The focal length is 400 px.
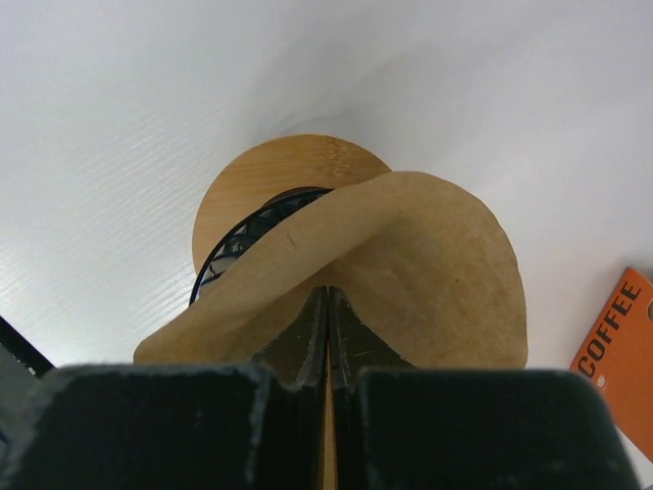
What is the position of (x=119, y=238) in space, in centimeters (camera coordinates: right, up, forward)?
(-15.8, 0.7, 29.7)

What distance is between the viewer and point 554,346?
0.389 m

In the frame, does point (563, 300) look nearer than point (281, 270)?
No

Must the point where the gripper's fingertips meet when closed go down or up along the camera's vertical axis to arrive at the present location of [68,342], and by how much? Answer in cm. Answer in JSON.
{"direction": "down", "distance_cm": 6.0}

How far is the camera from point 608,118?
0.322 metres

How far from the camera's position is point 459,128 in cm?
30.6

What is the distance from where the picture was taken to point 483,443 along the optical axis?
0.096 feet

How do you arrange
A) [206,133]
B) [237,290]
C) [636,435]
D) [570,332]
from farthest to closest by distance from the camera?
1. [570,332]
2. [636,435]
3. [206,133]
4. [237,290]

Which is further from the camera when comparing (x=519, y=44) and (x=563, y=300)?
(x=563, y=300)

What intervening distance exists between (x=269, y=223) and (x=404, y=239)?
0.041 metres

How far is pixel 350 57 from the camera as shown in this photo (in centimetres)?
28.0

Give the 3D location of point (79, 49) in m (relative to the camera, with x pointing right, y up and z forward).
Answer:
(-0.163, 0.128, 0.255)

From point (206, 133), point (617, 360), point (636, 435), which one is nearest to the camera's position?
point (206, 133)

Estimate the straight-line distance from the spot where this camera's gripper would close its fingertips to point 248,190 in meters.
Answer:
0.076

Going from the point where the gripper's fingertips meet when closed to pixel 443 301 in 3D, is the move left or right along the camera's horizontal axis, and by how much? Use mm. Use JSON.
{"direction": "right", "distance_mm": 36}

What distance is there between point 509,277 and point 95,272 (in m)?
0.300

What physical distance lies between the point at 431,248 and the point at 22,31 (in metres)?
0.291

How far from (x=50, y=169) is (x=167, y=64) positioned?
4.35 inches

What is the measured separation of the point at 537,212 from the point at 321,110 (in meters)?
0.202

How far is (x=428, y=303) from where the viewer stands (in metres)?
0.129

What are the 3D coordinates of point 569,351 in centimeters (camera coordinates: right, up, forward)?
(23.8, -10.4, 39.3)

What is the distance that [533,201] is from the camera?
1.101 feet

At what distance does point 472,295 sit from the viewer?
0.381 feet

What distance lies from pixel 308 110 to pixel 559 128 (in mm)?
203

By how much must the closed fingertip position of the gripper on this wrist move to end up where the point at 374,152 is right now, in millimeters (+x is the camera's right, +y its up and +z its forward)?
(34, 89, 154)

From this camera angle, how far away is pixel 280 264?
102 mm

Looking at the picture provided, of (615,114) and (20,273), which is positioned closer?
(20,273)
